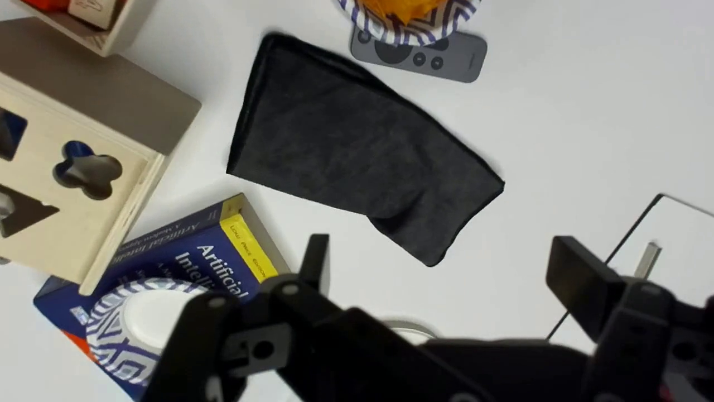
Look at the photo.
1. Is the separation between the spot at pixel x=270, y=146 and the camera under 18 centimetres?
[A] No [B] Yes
A
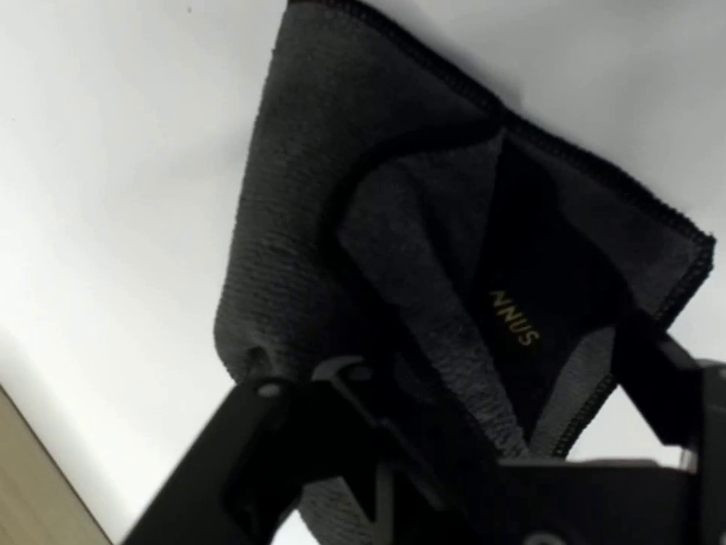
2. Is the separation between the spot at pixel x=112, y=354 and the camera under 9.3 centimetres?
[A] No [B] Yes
A
